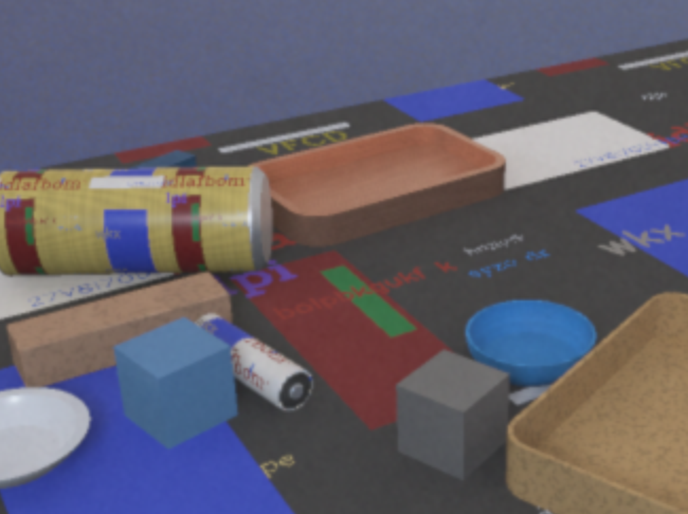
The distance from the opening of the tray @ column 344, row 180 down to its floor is 1.3 centimetres.
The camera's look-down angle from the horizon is 27 deg.
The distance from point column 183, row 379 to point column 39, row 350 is 7.9 centimetres.
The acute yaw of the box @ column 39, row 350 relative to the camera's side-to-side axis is 27 deg.
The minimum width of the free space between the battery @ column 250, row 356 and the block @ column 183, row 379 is 1.0 centimetres.
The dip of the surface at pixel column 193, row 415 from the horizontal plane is 90 deg.
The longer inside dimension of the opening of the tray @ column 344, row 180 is 13.1 centimetres.
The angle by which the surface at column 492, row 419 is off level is 90 deg.
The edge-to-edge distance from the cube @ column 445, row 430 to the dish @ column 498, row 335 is 2.3 centimetres.
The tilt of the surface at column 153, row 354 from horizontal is 0 deg.
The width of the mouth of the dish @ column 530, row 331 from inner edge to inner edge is 5.3 centimetres.
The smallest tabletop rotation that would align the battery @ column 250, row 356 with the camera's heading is 38 deg.
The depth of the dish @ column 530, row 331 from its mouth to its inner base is 1.3 centimetres.
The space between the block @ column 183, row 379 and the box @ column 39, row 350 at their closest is 3.1 centimetres.
